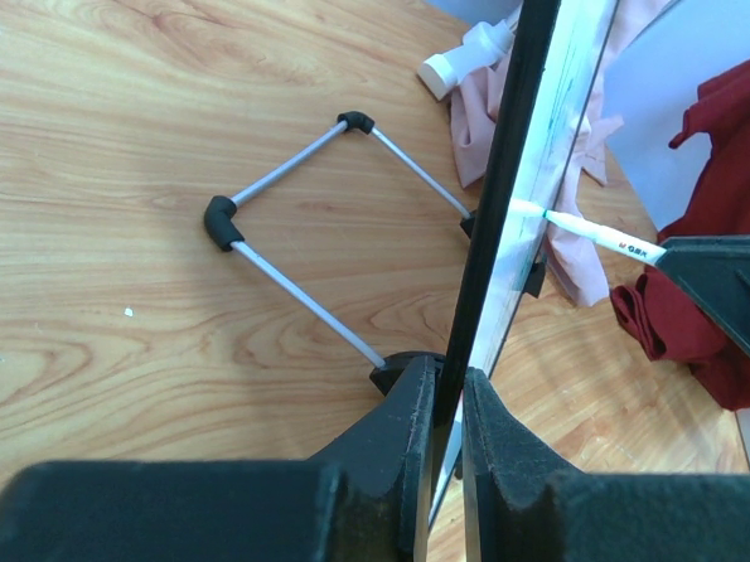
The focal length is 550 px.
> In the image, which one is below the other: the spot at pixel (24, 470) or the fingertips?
The spot at pixel (24, 470) appears below the fingertips in the image.
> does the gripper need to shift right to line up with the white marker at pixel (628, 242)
yep
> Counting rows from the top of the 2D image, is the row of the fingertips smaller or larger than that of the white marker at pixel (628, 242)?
The row number is larger for the fingertips.
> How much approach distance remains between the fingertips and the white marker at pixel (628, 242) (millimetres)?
The fingertips would draw even with the white marker at pixel (628, 242) after a forward move of 123 mm.
